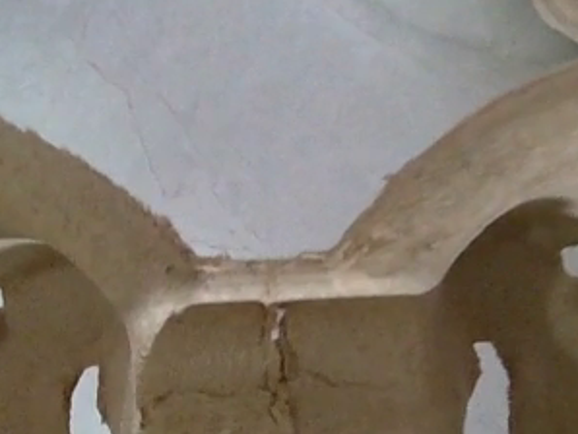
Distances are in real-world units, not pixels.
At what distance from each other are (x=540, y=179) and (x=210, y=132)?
1.062 feet

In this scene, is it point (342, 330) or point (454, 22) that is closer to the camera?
point (342, 330)

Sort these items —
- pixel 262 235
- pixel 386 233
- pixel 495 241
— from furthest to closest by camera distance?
pixel 262 235
pixel 495 241
pixel 386 233

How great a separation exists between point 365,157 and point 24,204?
12.40 inches

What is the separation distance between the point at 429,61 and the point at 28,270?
0.321 meters

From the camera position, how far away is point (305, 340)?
71mm

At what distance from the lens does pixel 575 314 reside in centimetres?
9.6

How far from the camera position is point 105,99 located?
39.1 centimetres

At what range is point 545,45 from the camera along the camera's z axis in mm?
390

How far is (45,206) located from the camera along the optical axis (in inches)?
2.80

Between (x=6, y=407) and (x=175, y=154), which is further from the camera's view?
(x=175, y=154)

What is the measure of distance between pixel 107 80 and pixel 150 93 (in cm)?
2.4

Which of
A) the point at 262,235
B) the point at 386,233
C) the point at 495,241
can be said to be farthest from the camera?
the point at 262,235

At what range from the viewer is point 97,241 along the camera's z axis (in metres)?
0.071

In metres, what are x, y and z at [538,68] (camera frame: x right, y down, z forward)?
(0.125, -0.074, 0.387)

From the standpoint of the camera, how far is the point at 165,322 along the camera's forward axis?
0.235ft

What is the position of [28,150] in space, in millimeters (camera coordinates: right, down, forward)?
(-24, -6, 71)

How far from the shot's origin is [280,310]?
0.072m

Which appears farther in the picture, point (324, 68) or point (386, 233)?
point (324, 68)

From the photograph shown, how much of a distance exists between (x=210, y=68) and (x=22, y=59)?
0.099 m

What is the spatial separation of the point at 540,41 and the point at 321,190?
13.5cm

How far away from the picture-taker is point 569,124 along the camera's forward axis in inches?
2.59

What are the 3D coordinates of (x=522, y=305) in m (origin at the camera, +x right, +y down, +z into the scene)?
(0.030, 0.011, 0.097)
